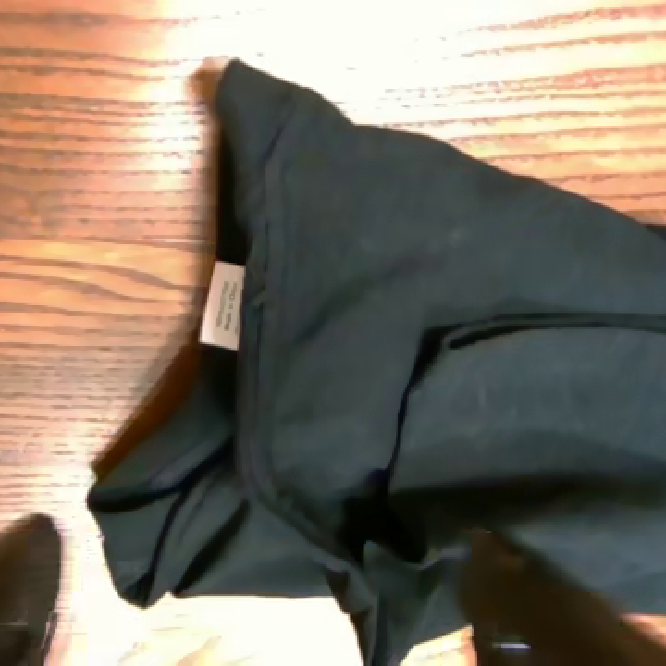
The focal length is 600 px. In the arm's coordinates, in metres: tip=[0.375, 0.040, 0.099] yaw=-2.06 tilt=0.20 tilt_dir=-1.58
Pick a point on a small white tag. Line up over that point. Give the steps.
Small white tag: at (224, 300)
Going straight down, the gripper lands at: (206, 321)
Gap right in the picture ≈ 0.006 m
Gap up in the picture ≈ 0.006 m
Picture right, in the arm's axes = (cos(yaw), sin(yaw)) = (cos(-2.06), sin(-2.06)) = (-0.470, -0.883)
Picture up, in the arm's axes = (-sin(yaw), cos(yaw)) = (0.883, -0.470)
Move = gap right × picture right + gap up × picture up = 0.006 × (-0.470, -0.883) + 0.006 × (0.883, -0.470) = (0.002, -0.008) m
Target = tip + move = (0.375, 0.040) + (0.002, -0.008) = (0.377, 0.032) m
Length of the move = √(0.002² + (-0.008)²) = 0.008 m
Lined up before the move (within 0.02 m)? 0.008 < 0.02, so yes
